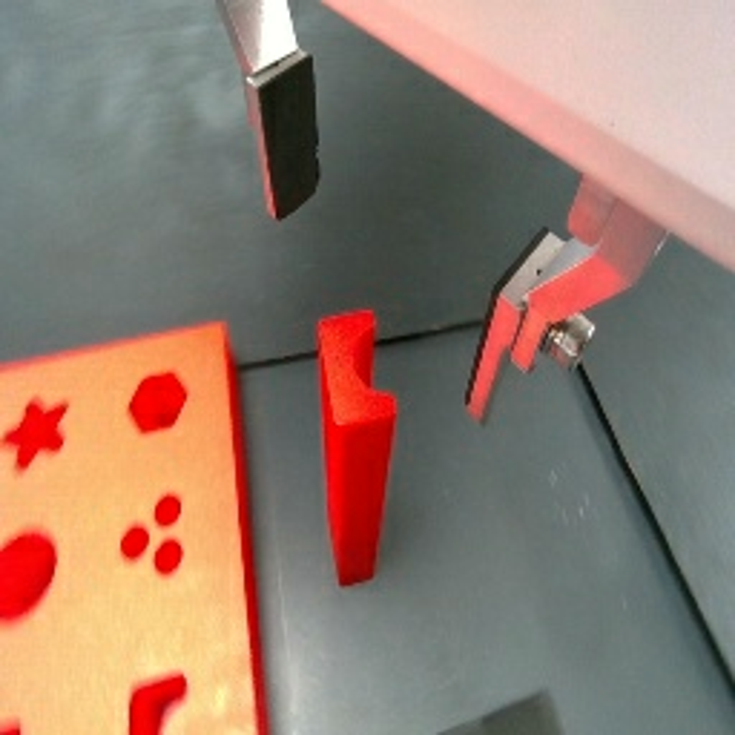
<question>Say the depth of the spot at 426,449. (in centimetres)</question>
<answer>32.5 centimeters</answer>
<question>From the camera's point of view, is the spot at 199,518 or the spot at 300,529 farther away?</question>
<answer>the spot at 300,529</answer>
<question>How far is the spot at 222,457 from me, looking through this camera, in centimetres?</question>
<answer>26.1 centimeters</answer>
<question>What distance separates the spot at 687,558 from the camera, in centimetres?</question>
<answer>27.9 centimeters</answer>
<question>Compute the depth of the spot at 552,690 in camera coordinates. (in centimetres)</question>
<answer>25.7 centimeters</answer>
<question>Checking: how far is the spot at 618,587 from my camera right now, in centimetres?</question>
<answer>28.5 centimeters</answer>
